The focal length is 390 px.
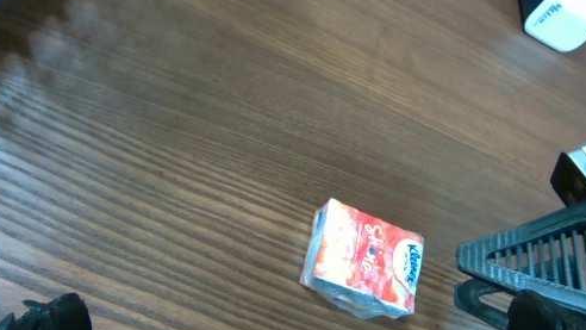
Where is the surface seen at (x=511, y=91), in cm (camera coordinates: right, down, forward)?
(24.6, -8.3, 42.5)

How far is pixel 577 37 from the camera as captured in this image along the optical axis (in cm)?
48.0

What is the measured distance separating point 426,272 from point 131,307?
201mm

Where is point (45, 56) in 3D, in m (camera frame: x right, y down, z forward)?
(-0.158, -0.069, 0.254)

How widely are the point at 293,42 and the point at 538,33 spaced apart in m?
0.359

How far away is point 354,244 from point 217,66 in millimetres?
168

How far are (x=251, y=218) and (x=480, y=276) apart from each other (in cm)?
13.9

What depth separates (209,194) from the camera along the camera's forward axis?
251mm

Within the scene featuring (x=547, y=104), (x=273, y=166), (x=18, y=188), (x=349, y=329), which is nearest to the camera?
(x=18, y=188)

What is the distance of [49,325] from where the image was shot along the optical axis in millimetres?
76

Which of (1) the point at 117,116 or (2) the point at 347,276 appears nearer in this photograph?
(2) the point at 347,276

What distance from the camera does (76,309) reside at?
0.084m

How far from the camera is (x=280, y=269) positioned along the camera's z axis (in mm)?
245

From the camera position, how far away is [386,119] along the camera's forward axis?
1.103ft

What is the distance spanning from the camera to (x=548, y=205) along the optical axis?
14.36 inches

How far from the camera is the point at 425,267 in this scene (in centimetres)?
28.4

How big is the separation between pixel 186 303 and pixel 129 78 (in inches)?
6.07

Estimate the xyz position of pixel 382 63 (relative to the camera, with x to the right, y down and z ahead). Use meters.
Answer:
(0.086, -0.096, 0.367)

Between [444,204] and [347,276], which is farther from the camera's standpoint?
[444,204]

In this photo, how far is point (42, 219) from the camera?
21.2 centimetres

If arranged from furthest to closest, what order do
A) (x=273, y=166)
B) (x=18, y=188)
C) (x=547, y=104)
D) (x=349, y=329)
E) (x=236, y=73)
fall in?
(x=547, y=104), (x=236, y=73), (x=273, y=166), (x=349, y=329), (x=18, y=188)

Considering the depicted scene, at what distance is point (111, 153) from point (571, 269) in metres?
0.261

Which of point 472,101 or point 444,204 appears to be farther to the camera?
point 472,101
